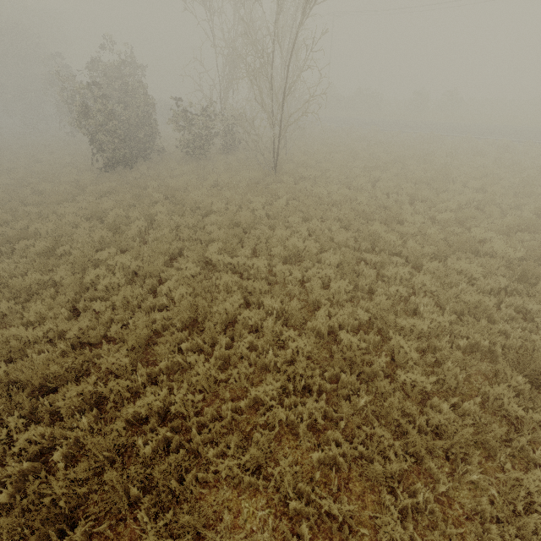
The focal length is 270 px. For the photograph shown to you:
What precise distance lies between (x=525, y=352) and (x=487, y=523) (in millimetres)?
2807

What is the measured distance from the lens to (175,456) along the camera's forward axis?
3947 mm

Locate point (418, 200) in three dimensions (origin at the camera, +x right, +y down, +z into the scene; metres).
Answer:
(6.13, -2.90, 11.24)

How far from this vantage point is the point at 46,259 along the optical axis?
9000mm

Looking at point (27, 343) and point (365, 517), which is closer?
point (365, 517)

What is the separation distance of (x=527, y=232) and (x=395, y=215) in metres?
3.83

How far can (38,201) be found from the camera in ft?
44.0

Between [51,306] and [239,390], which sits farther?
[51,306]

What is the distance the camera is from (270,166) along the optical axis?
49.5 feet

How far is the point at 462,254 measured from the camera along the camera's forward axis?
8.52 metres

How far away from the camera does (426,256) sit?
7.76 metres

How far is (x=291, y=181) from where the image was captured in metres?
14.3

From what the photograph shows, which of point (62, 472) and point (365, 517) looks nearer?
point (365, 517)

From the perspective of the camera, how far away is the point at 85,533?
136 inches

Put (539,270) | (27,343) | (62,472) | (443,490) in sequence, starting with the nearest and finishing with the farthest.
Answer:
(443,490) < (62,472) < (27,343) < (539,270)

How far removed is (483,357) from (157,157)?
2123 cm

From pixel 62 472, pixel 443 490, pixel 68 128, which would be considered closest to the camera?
pixel 443 490

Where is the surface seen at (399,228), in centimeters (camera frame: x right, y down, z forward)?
(434, -141, 910)

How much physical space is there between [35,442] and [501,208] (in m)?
15.5

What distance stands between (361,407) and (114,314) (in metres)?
5.89

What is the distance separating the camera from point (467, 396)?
4.79 metres

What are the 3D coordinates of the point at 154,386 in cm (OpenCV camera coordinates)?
(-203, 203, 473)

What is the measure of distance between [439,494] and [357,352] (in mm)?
2100
